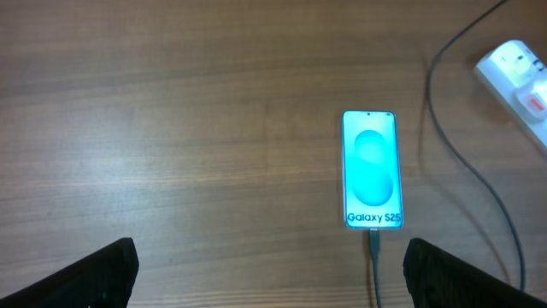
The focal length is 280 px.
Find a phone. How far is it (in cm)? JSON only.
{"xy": [371, 176], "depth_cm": 33.8}
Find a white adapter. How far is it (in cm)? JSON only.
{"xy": [509, 69], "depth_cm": 36.0}
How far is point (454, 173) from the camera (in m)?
0.353
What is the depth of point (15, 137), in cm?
32.8
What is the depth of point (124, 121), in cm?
34.0
